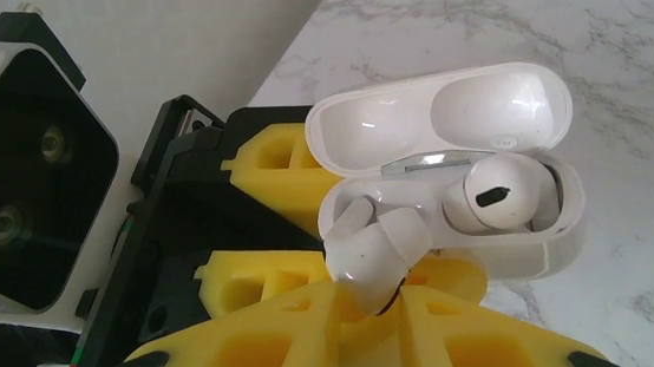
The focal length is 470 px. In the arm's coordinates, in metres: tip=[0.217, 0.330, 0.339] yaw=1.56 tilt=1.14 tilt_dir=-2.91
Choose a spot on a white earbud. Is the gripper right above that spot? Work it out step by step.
White earbud: pixel (370, 255)
Going straight down, the gripper lands at: (369, 303)
Gap right in the image ≈ 0.005 m
Gap up in the image ≈ 0.006 m
Image right, in the arm's axes = (cos(yaw), sin(yaw)) = (cos(1.56), sin(1.56)) = (0.011, 1.000)
Image up, in the arm's axes = (-sin(yaw), cos(yaw)) = (-1.000, 0.011)
Move = gap right × image right + gap up × image up = 0.005 × (0.011, 1.000) + 0.006 × (-1.000, 0.011) = (-0.006, 0.005) m
Target = tip + move = (0.217, 0.330) + (-0.006, 0.005) = (0.211, 0.335) m
Length of the move = √((-0.006)² + 0.005²) = 0.008 m
Lined up (within 0.02 m)? 0.008 < 0.02, so yes
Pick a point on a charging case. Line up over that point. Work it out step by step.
Charging case: pixel (544, 247)
Going straight down, the gripper lands at: (369, 303)
Gap right in the image ≈ 0.034 m
Gap up in the image ≈ 0.008 m
Image right, in the arm's axes = (cos(yaw), sin(yaw)) = (cos(1.56), sin(1.56)) = (0.011, 1.000)
Image up, in the arm's axes = (-sin(yaw), cos(yaw)) = (-1.000, 0.011)
Move = gap right × image right + gap up × image up = 0.034 × (0.011, 1.000) + 0.008 × (-1.000, 0.011) = (-0.008, 0.034) m
Target = tip + move = (0.217, 0.330) + (-0.008, 0.034) = (0.209, 0.364) m
Length of the move = √((-0.008)² + 0.034²) = 0.035 m
Lined up already (within 0.02 m)? 0.035 ≥ 0.02, so no
